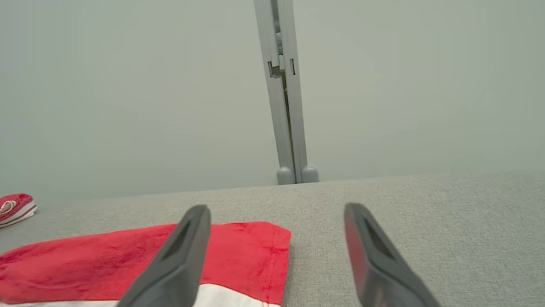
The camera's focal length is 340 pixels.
Along the optical axis, what's the offset from the point at (x=300, y=255) to the point at (x=213, y=25)? Depth-wise, the point at (x=213, y=25) exceeds the point at (x=300, y=255) by 41.5 centimetres.
43 centimetres — is the point at (x=33, y=149) closer than that to the camera? no
What's the depth to the point at (x=535, y=4)? Relative to the camera, the point at (x=535, y=4) sits at a depth of 65.9 centimetres.
